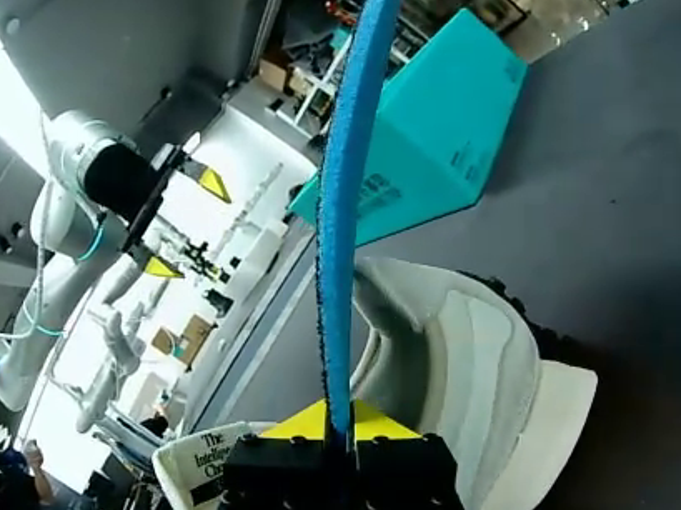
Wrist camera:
- Please tell me the depth of the spot at [561, 475] as seen from the camera.
- 0.4 feet
- How much distance separates the camera from the spot at [147, 392]?
(1) 12.8 feet
(2) 111.8 feet
(3) 54.3 feet
(4) 26.3 feet
- (1)
- distance from camera to the spot at [142, 80]?
(1) 6.5 feet
(2) 11.5 feet
- (2)
- What depth would a depth sensor at the camera report for the spot at [357, 9]?
(1) 29.6 feet
(2) 16.2 feet
(3) 8.8 feet
- (3)
- Is the spot at [555, 290] further away from the camera than the spot at [67, 417]?
(1) Yes
(2) No
- (2)
- Give me the range from the camera to the spot at [140, 502].
(1) 4.4 feet
(2) 2.3 feet
- (1)
